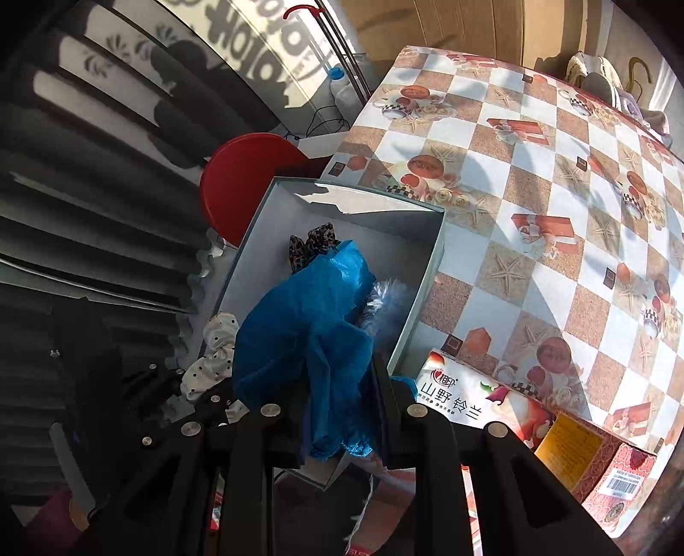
Operator: Tell me how far into the scene the surface at x=543, y=435 sits, measured from the camera. In inches, please. Number only.
Robot: 6.7
Operator: Guess how far the dark blue cloth is from the lens. In inches, please. Number only.
Robot: 3.8
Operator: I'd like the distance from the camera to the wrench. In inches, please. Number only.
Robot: Wrench not visible.
Operator: depth of the surface at x=563, y=352
In inches, please. Number only.
Robot: 8.9
